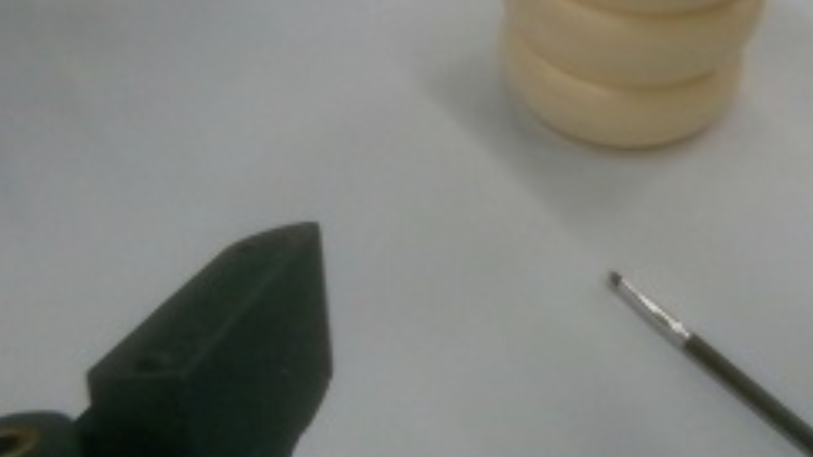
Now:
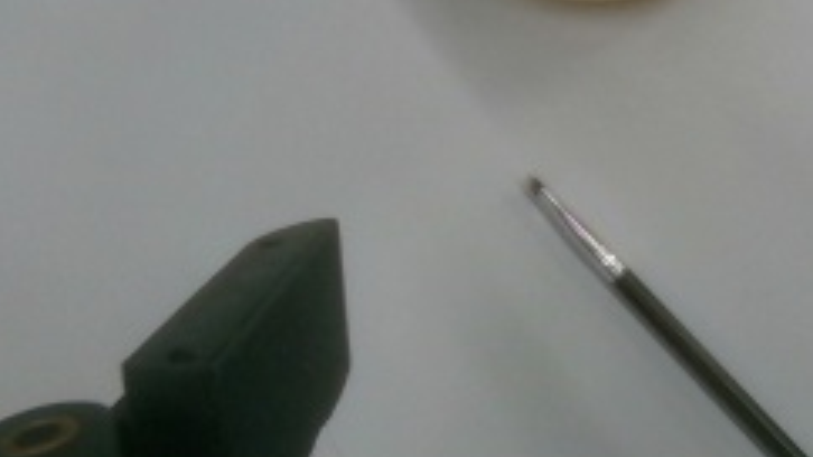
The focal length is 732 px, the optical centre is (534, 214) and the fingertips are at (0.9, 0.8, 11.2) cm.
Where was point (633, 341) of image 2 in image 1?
[705, 390]
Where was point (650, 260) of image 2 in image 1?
[709, 327]
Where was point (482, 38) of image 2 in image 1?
[556, 178]
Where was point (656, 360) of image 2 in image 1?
[725, 401]
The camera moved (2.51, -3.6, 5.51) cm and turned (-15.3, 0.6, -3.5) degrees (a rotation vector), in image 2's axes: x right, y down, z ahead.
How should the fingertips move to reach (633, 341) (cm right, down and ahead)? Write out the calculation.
Match in image 1: (705, 390)
Lens distortion: small
Without the rotation = (705, 390) rotated by (15.3, -0.6, 3.5) degrees = (687, 201)
Disparity in y = 201 - 341 = -140 px
Pixels from centre = 201 - 214 = -13 px
Depth = (focal length × move down - pixels from centre × move ahead) / disparity = (732 × (-3.6) - (-13) × 5.51) / (-140) = (-2635.2 - (-71.63)) / (-140) = -2563.57 / (-140) = 18.3 cm
Right of the camera = (x - centre x) × depth / focal length = (633 - 534) × 18.3 / 732 = 2.5 cm
Down from the camera = (y - centre y) × depth / focal length = (341 - 214) × 18.3 / 732 = 3.2 cm
Offset = (right, down, depth) - fingertips = (2.5, 3.2, 18.3) - (0.9, 0.8, 11.2) = (1.6, 2.4, 7.1) cm
Between the fingers? no
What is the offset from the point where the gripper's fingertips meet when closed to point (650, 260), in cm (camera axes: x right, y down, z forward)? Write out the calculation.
Match in image 1: (709, 327)
Lens distortion: small
Without the rotation = (709, 327) rotated by (15.3, -0.6, 3.5) degrees = (698, 141)
Disparity in y = 141 - 260 = -119 px
Pixels from centre = 141 - 214 = -73 px
Depth = (focal length × move down - pixels from centre × move ahead) / disparity = (732 × (-3.6) - (-73) × 5.51) / (-119) = (-2635.2 - (-402.23)) / (-119) = -2232.97 / (-119) = 18.8 cm
Right of the camera = (x - centre x) × depth / focal length = (650 - 534) × 18.8 / 732 = 3.0 cm
Down from the camera = (y - centre y) × depth / focal length = (260 - 214) × 18.8 / 732 = 1.2 cm
Offset = (right, down, depth) - fingertips = (3.0, 1.2, 18.8) - (0.9, 0.8, 11.2) = (2.1, 0.4, 7.6) cm
Between the fingers? no
